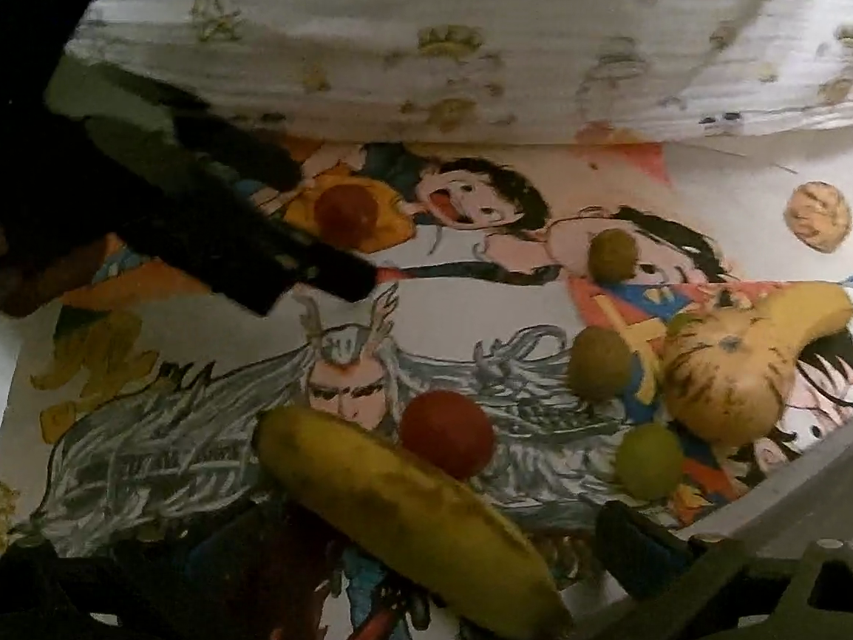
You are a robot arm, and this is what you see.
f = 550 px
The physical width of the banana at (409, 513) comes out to 0.030 m.
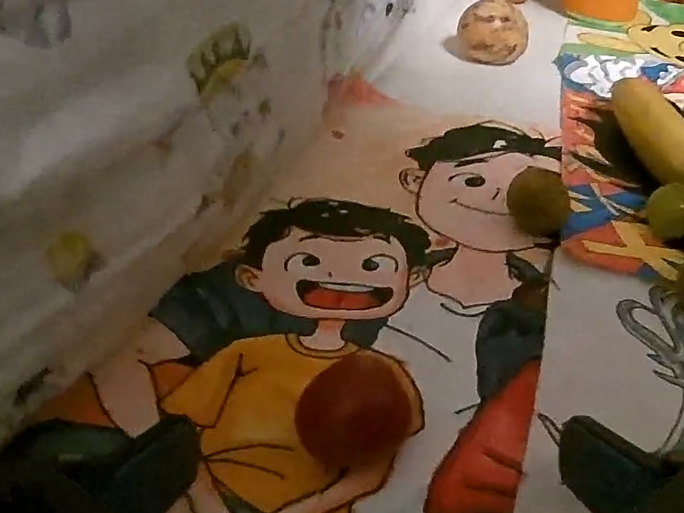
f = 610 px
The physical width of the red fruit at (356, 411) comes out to 0.033 m.
